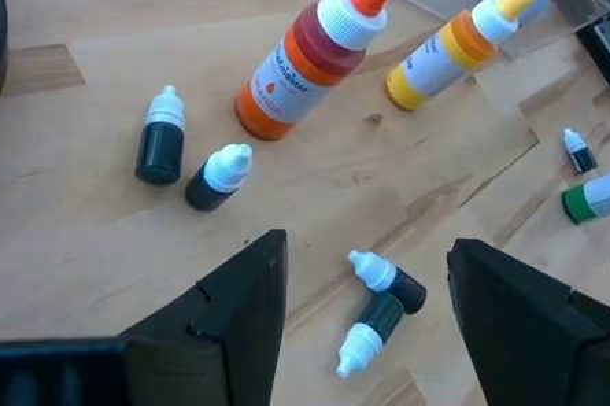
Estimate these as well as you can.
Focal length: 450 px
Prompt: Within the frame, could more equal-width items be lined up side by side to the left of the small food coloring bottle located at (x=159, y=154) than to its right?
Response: no

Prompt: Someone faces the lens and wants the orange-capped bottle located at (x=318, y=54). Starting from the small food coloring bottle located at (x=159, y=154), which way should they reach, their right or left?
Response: left

